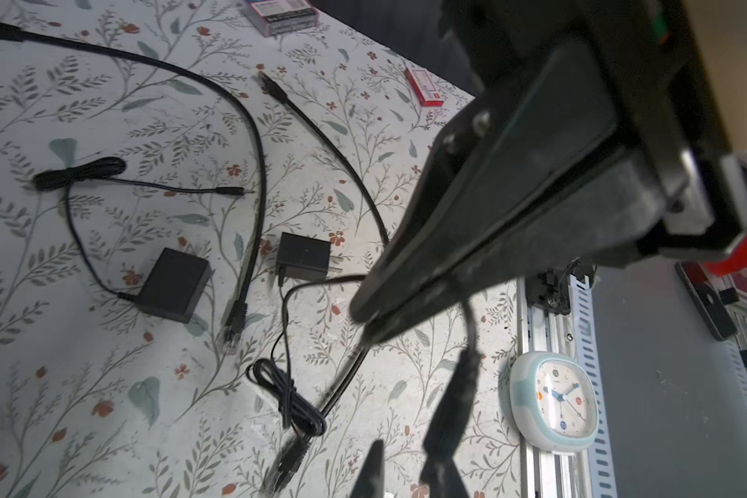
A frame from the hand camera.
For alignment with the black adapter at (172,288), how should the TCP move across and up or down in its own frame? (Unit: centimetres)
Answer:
left: 18.4 and down: 3.1
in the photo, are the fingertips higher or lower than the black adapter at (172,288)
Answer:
lower
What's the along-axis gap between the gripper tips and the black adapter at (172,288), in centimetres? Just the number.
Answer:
16.1
